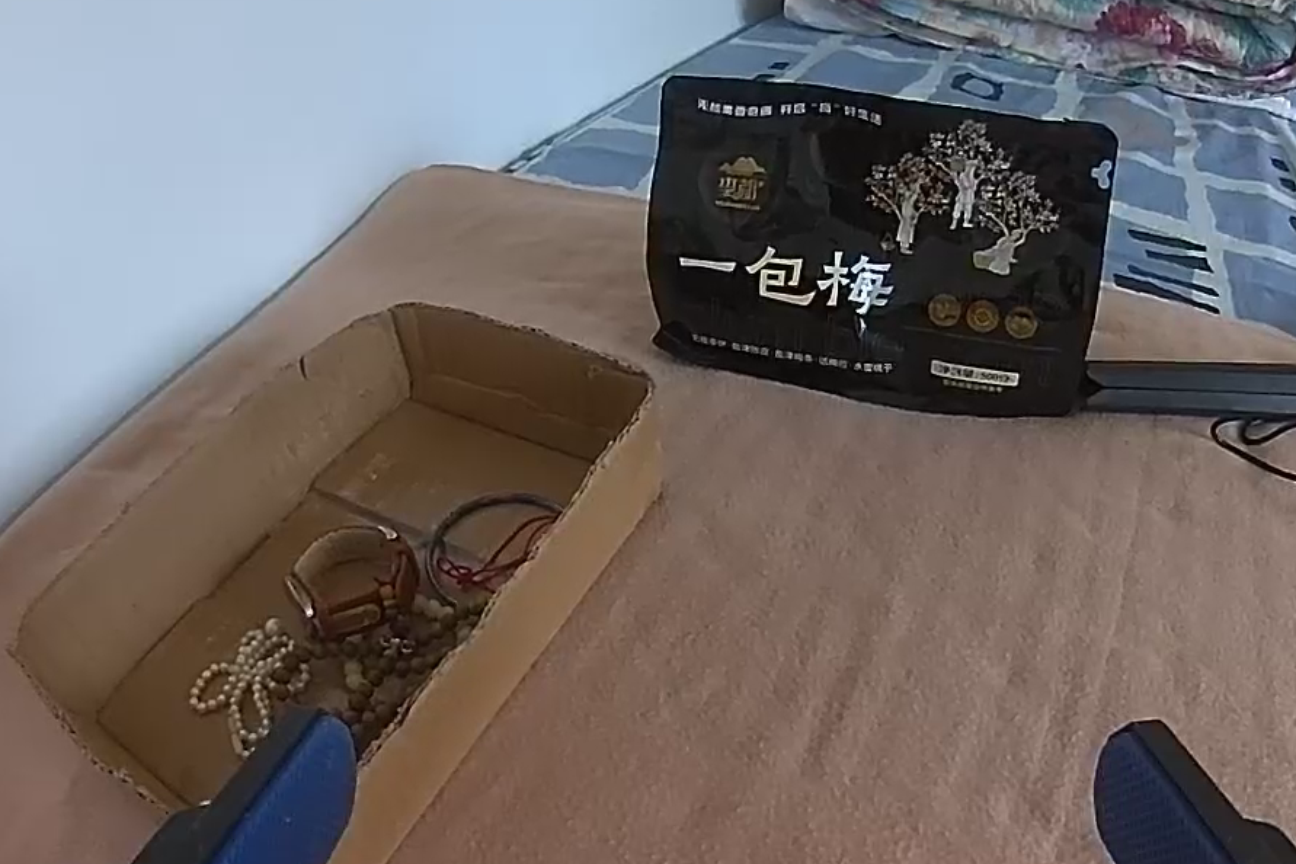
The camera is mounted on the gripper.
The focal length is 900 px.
### To reach the black snack bag near (908, 253), which way would the cardboard box near (422, 410) need to slide across the image, right or left?
right

### For the cardboard box near (422, 410) to reach the black snack bag near (908, 253), which vertical direction in the image does it need to move?
up

